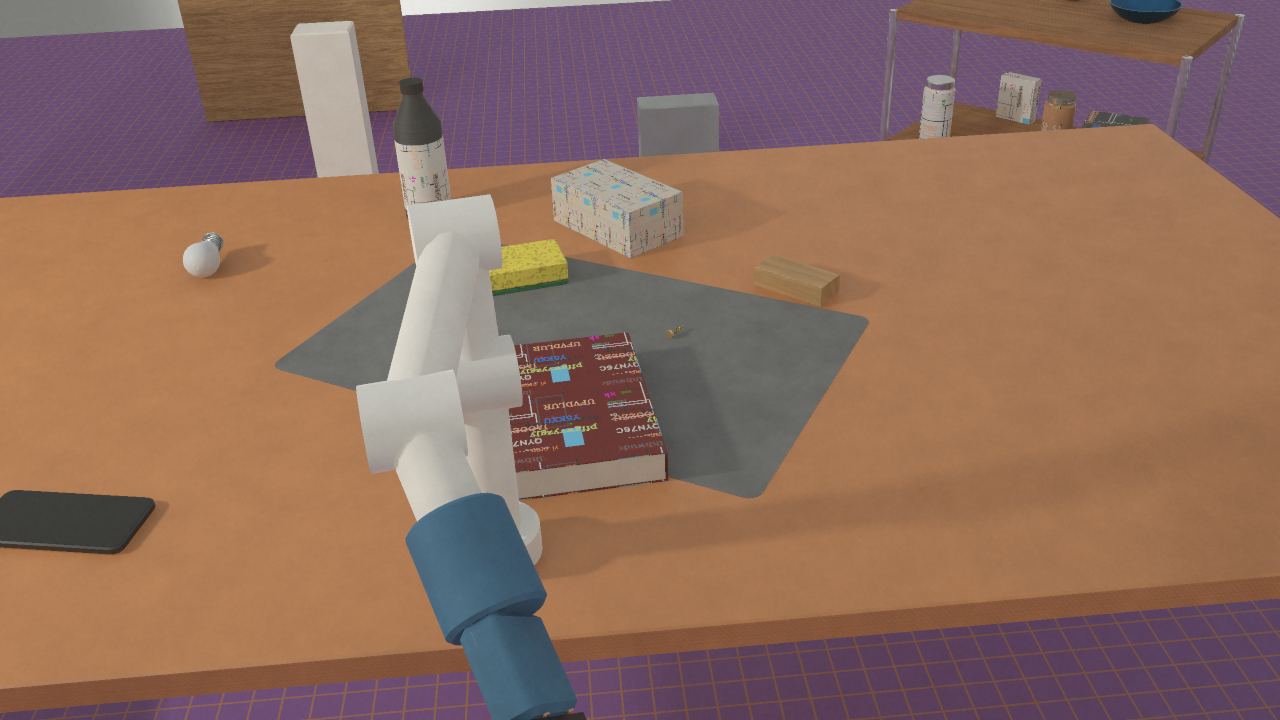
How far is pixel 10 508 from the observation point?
1033 mm

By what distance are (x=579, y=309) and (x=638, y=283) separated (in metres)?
0.091

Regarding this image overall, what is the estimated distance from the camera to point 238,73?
417.2cm

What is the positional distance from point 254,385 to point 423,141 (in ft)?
1.418

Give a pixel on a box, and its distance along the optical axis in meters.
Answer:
[618,207], 1.414 meters

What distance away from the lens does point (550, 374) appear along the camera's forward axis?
114.8 centimetres

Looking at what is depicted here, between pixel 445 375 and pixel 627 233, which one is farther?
pixel 627 233

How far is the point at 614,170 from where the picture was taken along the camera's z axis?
4.970 feet

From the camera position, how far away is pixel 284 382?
3.981 feet

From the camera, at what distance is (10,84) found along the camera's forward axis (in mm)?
4730

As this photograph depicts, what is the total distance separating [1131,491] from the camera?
3.326 ft

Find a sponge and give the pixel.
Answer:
(529, 268)

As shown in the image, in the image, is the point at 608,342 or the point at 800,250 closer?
the point at 608,342

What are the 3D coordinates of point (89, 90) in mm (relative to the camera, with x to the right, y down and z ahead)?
(-2238, -1096, 4629)

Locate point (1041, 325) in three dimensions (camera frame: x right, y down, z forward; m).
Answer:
(0.445, -0.038, 1.262)

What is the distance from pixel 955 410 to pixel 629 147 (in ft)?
9.532

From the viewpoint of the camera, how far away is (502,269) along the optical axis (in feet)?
4.433

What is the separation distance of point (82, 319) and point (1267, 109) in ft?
13.145

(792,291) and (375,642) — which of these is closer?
(375,642)
